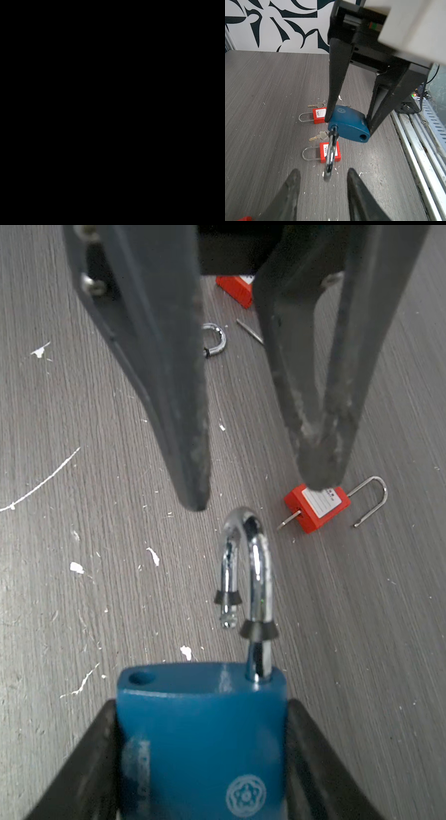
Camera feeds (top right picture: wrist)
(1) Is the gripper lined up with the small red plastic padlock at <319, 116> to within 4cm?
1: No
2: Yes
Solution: 1
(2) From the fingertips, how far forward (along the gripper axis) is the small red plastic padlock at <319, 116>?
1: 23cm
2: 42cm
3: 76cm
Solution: 1
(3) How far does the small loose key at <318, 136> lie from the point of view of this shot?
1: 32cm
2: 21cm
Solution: 1
